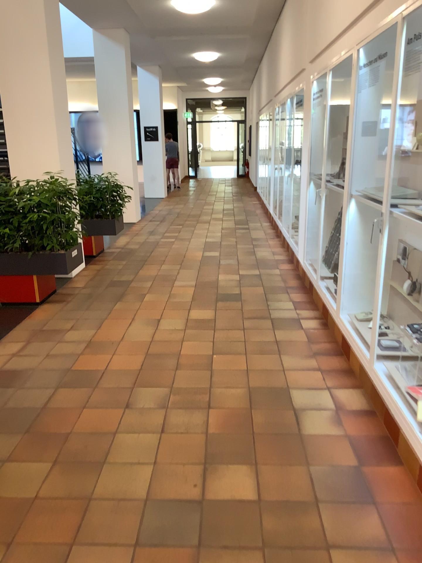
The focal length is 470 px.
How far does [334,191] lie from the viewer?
398cm

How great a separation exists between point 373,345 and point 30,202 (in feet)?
10.9

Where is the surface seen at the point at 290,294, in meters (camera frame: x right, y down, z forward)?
(0.81, 0.20, 4.75)

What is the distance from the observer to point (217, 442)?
248 centimetres

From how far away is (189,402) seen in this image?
9.40 feet

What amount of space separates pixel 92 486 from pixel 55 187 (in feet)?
10.2

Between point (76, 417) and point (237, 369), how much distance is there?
113 centimetres

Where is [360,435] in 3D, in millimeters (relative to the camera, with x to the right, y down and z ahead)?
(815, 867, 2529)

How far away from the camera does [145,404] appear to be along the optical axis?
2.85 metres

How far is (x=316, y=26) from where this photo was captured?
424 cm

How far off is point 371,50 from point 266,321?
2231 mm

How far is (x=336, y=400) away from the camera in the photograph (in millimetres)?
2869

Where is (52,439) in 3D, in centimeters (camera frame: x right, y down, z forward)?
(-84, 88, 250)

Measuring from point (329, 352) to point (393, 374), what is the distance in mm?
729

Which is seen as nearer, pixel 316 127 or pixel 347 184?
pixel 347 184

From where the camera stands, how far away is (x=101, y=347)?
3652 millimetres

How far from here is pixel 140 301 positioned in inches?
182

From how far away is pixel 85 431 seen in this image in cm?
258

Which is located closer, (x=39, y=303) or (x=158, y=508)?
(x=158, y=508)

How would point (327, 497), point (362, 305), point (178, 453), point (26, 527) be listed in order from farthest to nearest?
point (362, 305), point (178, 453), point (327, 497), point (26, 527)

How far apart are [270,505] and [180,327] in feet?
6.93

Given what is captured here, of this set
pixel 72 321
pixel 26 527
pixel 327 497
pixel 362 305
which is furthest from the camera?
pixel 72 321

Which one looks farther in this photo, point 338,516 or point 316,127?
point 316,127
